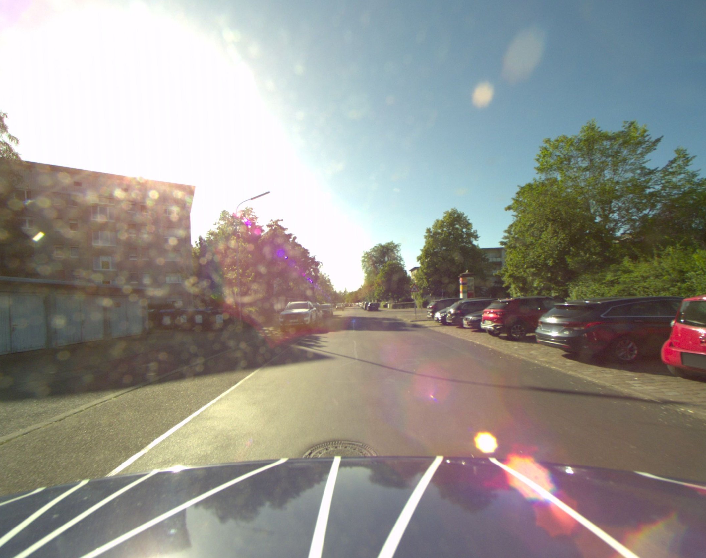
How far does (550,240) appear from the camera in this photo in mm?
18216

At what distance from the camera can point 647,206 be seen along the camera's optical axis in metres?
15.0

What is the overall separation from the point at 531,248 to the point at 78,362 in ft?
72.4

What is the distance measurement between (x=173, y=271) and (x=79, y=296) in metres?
23.5

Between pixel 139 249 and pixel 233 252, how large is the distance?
17.7 m

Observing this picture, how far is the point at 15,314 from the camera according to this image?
34.8 feet

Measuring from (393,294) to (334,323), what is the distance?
49.7 m

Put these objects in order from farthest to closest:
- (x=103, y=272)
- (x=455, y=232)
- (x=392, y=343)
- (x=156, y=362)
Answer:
(x=455, y=232) > (x=103, y=272) > (x=392, y=343) > (x=156, y=362)

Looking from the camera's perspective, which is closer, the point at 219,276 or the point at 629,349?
the point at 629,349

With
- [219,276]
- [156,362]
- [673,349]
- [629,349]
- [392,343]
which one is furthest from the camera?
[219,276]

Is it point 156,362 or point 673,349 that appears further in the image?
point 156,362

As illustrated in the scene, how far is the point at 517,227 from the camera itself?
23.1 meters

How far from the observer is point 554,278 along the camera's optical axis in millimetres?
17454

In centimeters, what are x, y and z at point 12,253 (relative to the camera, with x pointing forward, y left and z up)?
(2509, 2977, 220)

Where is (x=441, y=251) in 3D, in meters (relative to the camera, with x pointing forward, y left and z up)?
(58.78, -16.39, 4.99)

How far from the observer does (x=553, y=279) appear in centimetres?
1852

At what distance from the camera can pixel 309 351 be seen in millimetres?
10436

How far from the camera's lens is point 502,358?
8974 millimetres

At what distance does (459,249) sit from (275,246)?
33848mm

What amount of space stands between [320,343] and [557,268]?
14454 mm

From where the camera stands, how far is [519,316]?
1083cm

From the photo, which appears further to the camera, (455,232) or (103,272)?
(455,232)

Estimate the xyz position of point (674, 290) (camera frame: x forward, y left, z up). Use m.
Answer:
(11.48, -11.49, -0.46)
